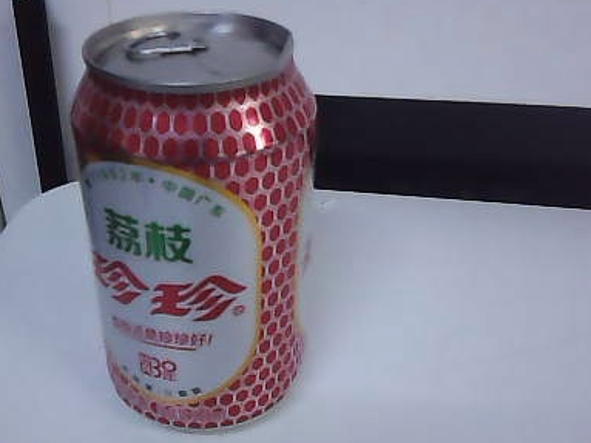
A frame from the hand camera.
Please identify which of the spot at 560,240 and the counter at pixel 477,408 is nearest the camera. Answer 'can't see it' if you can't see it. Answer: the counter at pixel 477,408
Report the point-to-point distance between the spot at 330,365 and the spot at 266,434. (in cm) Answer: 4.2 cm
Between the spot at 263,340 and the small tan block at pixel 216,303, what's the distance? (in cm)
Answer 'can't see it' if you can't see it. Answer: can't see it
